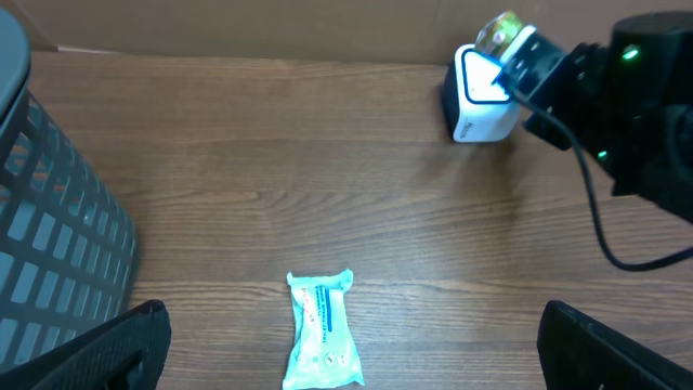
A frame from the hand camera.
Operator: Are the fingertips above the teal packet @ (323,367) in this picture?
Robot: yes
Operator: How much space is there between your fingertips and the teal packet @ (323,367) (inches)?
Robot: 12.1 in
